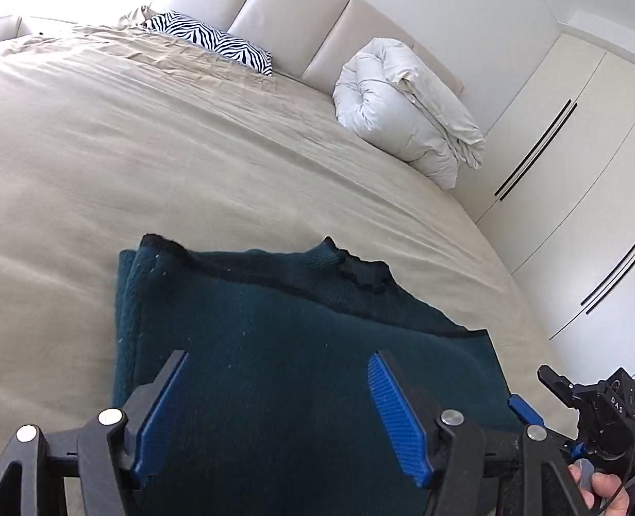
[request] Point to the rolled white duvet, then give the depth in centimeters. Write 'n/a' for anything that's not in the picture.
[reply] (x=410, y=109), 109 centimetres
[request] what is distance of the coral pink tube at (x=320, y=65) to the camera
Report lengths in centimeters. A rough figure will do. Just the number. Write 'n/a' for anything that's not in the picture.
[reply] n/a
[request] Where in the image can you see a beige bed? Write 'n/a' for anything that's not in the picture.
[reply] (x=48, y=170)
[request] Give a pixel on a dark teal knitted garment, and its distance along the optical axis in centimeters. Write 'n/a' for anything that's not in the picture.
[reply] (x=280, y=326), 22 centimetres
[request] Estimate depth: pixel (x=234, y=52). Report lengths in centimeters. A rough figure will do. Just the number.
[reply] 110
